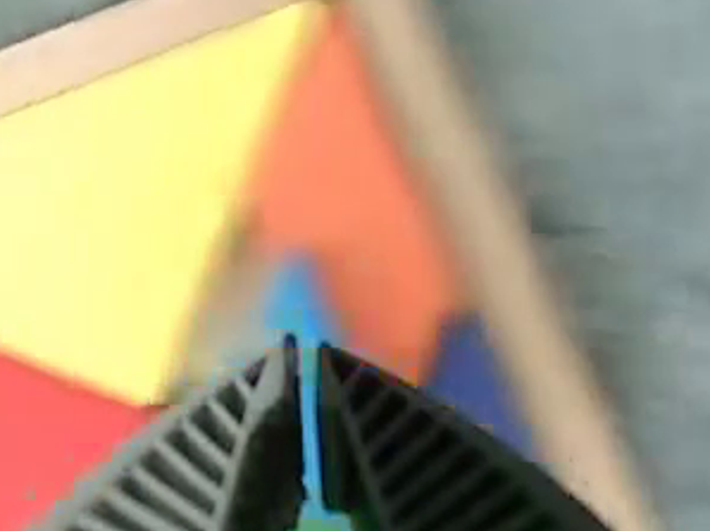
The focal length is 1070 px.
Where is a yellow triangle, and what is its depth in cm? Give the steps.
Location: (53, 234)
Endpoints: (19, 111), (132, 400)
Size in pixels = sqrt((132 - 19)^2 + (400 - 111)^2) = 310 px
Physical size: about 4.3 cm
Distance = focal length * physical size / size in pixels = 1070 * 4.3 / 310 = 14.8 cm
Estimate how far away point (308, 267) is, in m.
0.153
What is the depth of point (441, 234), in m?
0.153
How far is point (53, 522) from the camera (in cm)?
9.5
